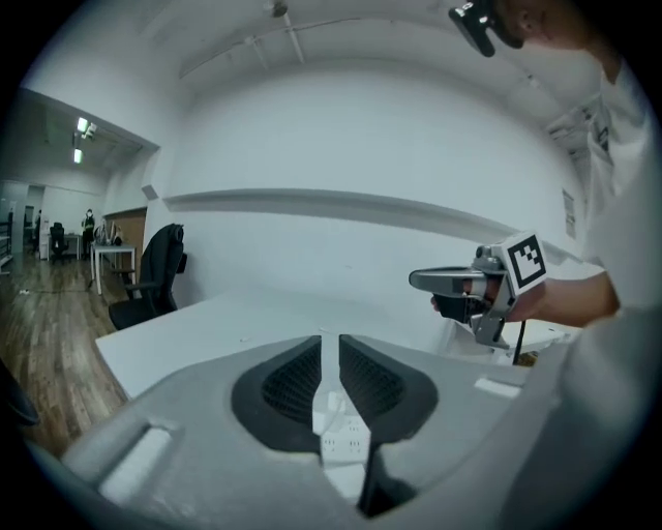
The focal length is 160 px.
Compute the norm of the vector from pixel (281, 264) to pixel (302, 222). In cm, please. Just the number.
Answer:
39.3
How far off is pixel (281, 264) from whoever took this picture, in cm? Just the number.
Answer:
127.6
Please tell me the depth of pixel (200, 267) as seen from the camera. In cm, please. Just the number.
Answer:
145.9
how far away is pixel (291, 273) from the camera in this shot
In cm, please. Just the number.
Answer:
126.6
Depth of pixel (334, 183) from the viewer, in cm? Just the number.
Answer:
100.7
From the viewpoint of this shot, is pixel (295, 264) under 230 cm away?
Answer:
yes
